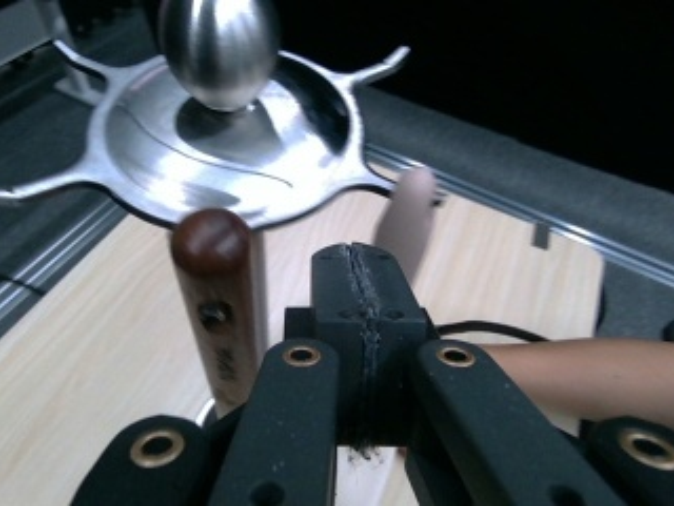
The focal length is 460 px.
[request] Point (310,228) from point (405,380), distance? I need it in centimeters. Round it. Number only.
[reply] 55
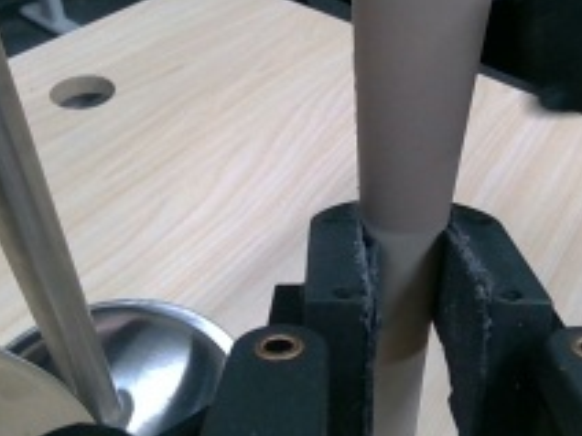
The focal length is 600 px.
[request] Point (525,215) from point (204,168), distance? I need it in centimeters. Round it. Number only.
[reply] 23
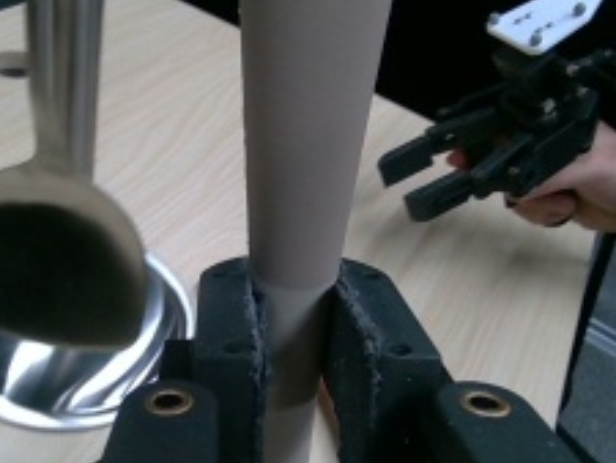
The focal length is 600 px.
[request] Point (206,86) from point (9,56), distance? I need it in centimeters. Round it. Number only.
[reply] 18
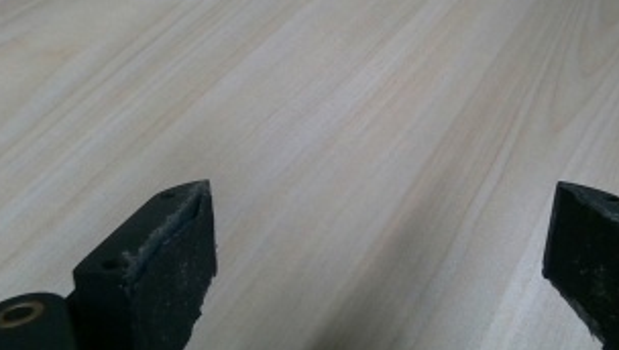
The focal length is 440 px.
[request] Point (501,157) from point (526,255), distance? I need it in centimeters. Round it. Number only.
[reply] 4
